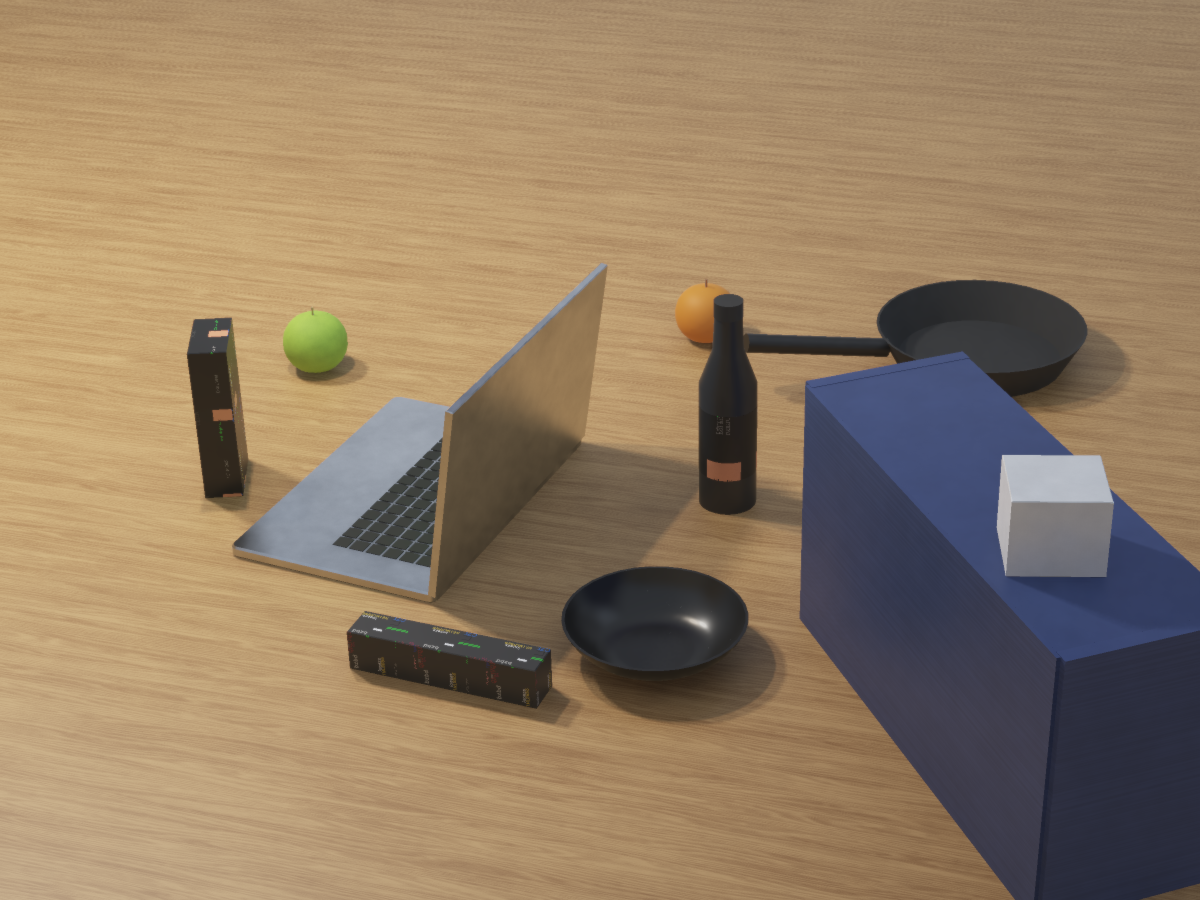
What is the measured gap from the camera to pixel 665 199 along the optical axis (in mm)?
3038

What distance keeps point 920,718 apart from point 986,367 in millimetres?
762

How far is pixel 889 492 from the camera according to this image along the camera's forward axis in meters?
1.891

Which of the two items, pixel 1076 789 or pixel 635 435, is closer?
pixel 1076 789

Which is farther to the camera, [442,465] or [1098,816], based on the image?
[442,465]

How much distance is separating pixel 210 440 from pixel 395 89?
1213 millimetres

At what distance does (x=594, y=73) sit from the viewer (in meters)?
3.467

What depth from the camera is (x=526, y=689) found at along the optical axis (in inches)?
79.97

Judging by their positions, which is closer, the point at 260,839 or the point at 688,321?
the point at 260,839

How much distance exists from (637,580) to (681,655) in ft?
0.332

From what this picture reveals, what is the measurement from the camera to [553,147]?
3208mm

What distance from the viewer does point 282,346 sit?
8.801 feet

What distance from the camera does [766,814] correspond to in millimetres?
1901

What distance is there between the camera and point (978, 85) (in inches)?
133.19

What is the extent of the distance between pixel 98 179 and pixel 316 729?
1364 millimetres

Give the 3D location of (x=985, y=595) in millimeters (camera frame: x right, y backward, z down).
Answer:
(299, -1749, 113)

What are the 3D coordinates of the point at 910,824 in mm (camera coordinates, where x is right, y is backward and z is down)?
(260, -1885, 314)
